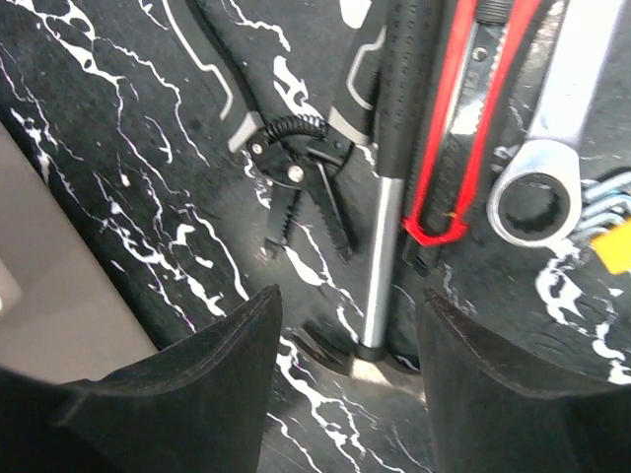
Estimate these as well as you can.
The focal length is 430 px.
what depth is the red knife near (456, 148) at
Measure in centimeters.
Approximately 17.1 cm.
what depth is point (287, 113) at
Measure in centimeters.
Approximately 21.0 cm.
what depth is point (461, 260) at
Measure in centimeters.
Approximately 19.6 cm.
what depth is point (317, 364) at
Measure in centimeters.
Approximately 24.2 cm.
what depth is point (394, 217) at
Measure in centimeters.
Approximately 18.6 cm.
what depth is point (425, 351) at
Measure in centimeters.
Approximately 13.0 cm.
